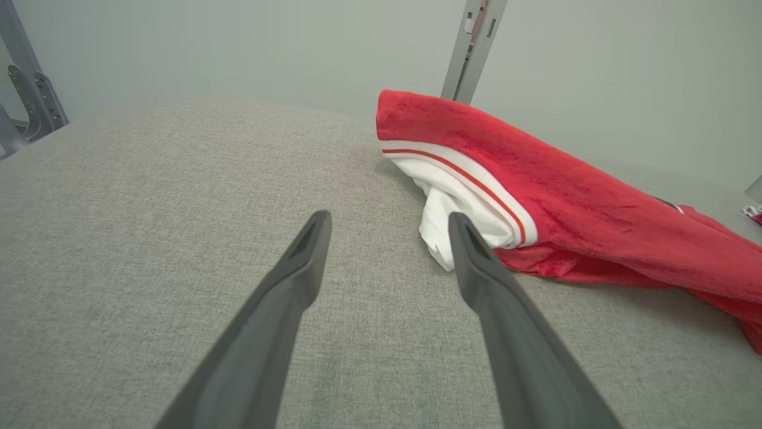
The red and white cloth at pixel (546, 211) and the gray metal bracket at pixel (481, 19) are 55.4 cm apart.
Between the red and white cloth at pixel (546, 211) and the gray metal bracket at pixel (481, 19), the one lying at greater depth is the gray metal bracket.
